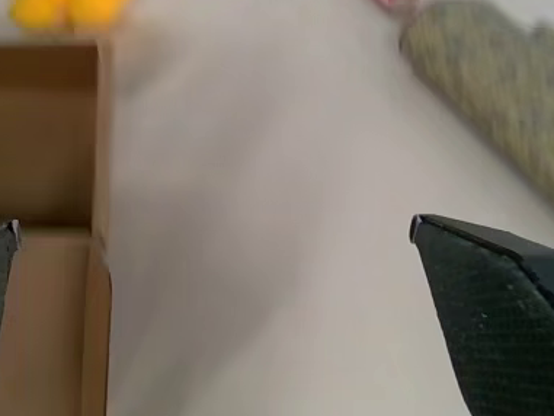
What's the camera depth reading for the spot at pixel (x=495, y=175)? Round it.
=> 14 inches
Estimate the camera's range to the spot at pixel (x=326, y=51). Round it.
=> 17 inches
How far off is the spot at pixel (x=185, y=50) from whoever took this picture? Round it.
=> 16 inches
